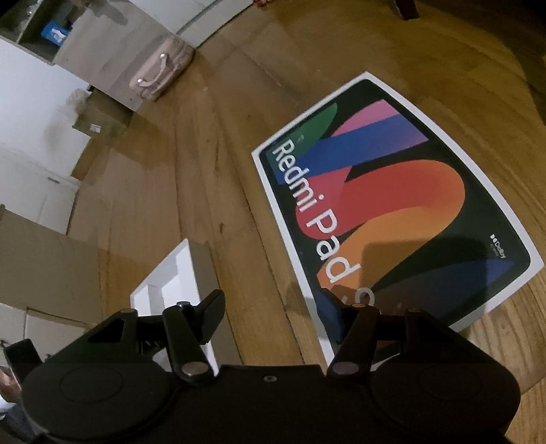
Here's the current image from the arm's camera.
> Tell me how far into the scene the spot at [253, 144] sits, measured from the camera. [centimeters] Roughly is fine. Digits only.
35
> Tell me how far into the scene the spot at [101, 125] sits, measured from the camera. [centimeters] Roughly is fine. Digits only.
93
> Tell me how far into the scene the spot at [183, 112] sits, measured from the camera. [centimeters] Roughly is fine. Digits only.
59
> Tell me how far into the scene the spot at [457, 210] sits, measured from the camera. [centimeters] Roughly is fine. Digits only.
13
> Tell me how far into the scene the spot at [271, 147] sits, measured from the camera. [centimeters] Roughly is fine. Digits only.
26
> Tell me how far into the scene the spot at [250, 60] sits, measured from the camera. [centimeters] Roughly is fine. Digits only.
48
